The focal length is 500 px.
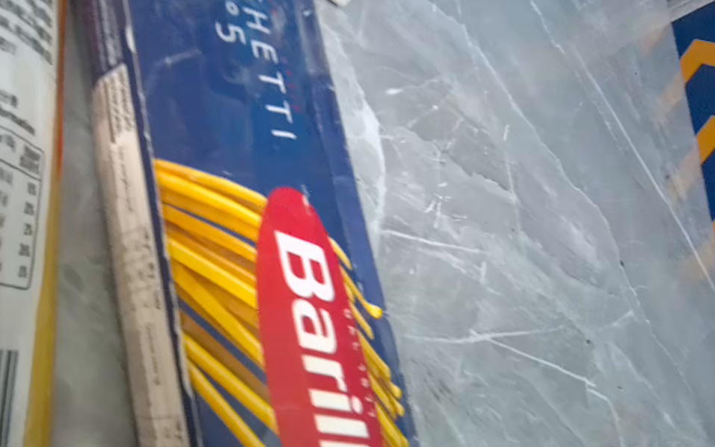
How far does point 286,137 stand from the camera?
130 mm

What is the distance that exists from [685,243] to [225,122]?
0.415m

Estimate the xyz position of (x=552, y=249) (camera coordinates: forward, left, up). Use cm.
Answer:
(30.5, -9.5, -1.4)

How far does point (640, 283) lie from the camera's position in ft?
1.220

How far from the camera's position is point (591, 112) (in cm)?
39.0

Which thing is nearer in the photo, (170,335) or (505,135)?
(170,335)

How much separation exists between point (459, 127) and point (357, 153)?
0.077m

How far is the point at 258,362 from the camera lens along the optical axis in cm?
10.4

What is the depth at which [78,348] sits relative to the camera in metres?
0.111

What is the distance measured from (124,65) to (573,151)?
30.0 cm

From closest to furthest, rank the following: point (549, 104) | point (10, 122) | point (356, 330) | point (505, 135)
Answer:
point (10, 122), point (356, 330), point (505, 135), point (549, 104)

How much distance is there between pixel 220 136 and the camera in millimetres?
114

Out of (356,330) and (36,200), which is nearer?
(36,200)

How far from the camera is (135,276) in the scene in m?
0.104

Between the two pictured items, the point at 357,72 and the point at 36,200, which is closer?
the point at 36,200

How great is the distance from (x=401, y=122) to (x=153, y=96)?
5.68 inches

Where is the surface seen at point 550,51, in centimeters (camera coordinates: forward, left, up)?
(37.1, -11.0, 9.8)

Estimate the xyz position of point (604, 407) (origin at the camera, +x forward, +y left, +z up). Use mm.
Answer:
(299, -118, -89)

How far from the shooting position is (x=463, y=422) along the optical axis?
0.708 ft

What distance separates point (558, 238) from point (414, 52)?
126 millimetres

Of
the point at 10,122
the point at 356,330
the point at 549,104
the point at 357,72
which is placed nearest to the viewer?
the point at 10,122

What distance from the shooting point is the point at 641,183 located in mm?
419

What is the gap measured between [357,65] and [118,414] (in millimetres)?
166
